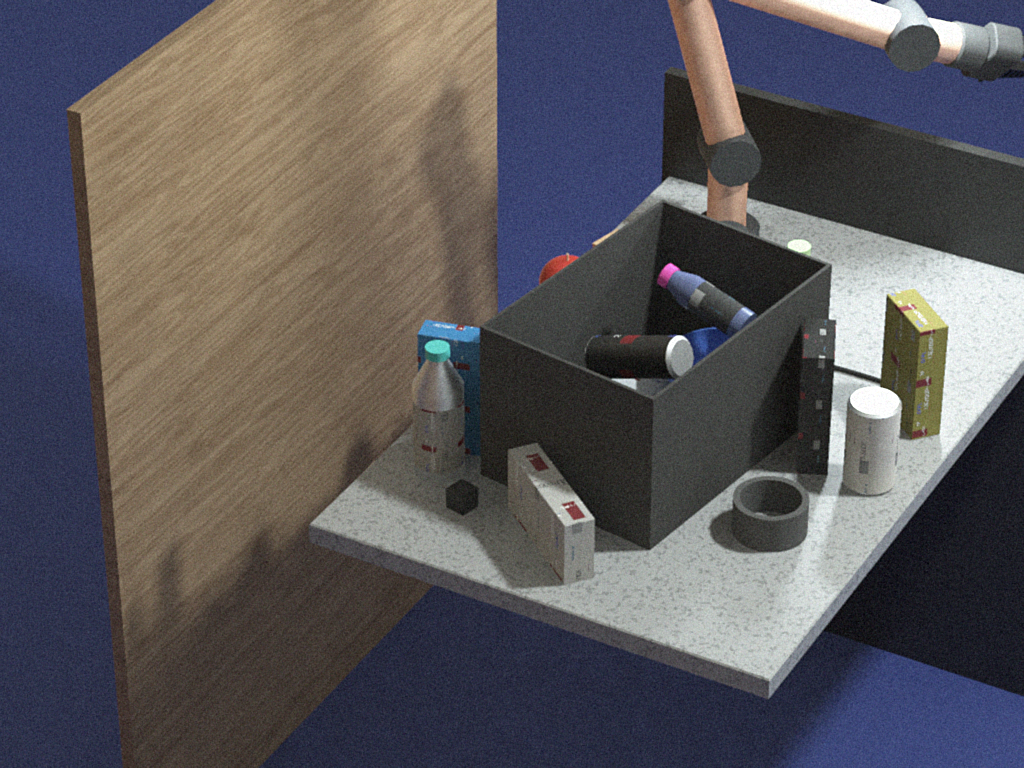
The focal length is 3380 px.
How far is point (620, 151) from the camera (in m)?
6.316
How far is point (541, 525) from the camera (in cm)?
405.5
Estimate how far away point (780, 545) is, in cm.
407.6
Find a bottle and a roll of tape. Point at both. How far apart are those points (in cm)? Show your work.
Bottle: pixel (706, 301), depth ~ 421.4 cm
Roll of tape: pixel (770, 527), depth ~ 406.0 cm
Difference across the image ~ 28.3 cm
Depth difference = 421.4 - 406.0 = 15.4 cm
Distance = sqrt(difference across the image**2 + depth difference**2) = sqrt(28.3**2 + 15.4**2) = 32.2 cm
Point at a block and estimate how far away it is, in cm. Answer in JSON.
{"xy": [462, 497], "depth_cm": 412.8}
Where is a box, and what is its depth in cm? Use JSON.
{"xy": [551, 513], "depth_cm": 401.2}
